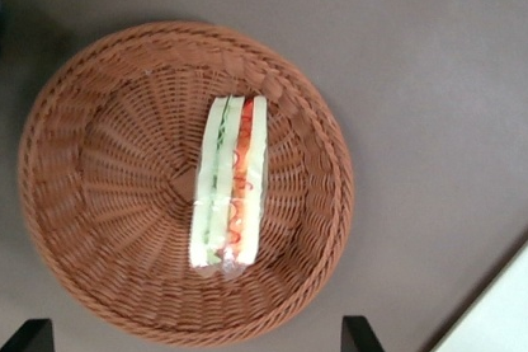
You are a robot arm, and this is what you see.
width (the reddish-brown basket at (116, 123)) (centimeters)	29.1
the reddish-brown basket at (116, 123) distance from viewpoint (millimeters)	457
